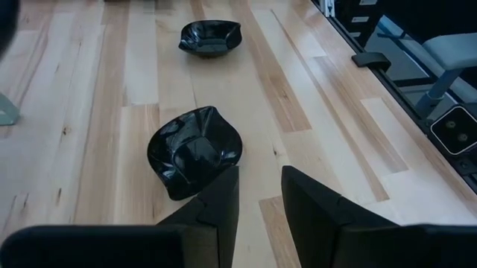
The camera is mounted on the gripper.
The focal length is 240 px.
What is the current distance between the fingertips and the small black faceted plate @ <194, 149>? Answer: about 0.14 m
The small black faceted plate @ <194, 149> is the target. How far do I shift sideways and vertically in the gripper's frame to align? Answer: 0.06 m to the left, then 0.04 m down
